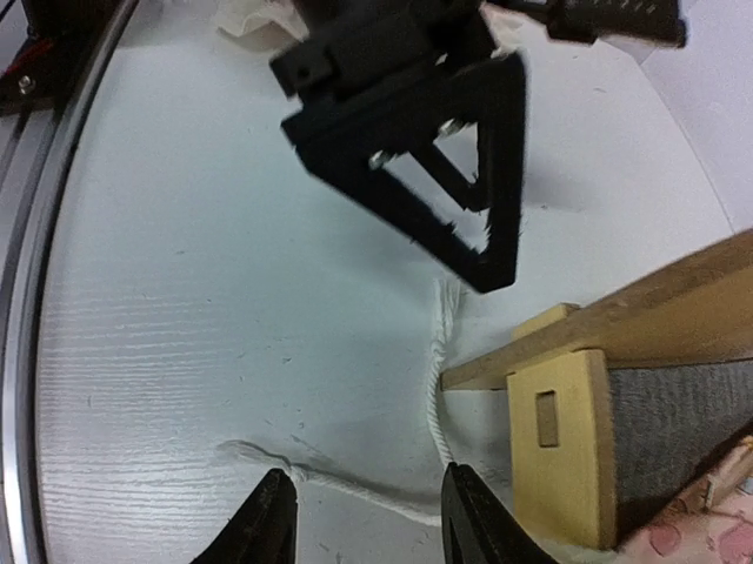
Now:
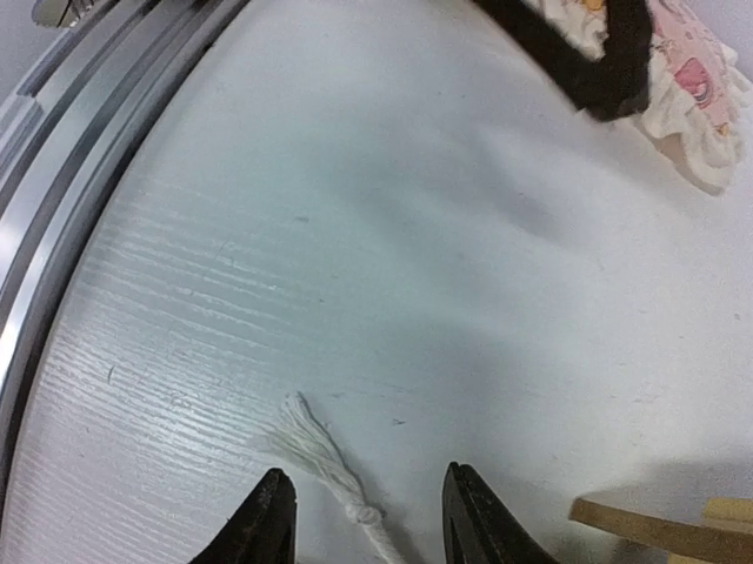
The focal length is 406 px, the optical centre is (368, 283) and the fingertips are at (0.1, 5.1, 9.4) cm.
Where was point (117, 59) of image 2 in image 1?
[9, 183]
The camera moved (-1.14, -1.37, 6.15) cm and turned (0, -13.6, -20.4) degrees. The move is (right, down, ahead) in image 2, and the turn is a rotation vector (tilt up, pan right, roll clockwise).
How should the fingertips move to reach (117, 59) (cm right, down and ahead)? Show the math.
In image 1: (9, 183)
Lens distortion: too large to triangulate
Depth ≈ 15.2 cm
Right of the camera ≈ -12.4 cm
Down from the camera ≈ -11.1 cm
From the fingertips = (right, down, depth) - fingertips = (-12.4, -11.1, 15.2) - (0.1, 5.1, 9.4) = (-12.5, -16.2, 5.8) cm
Between the fingers? no
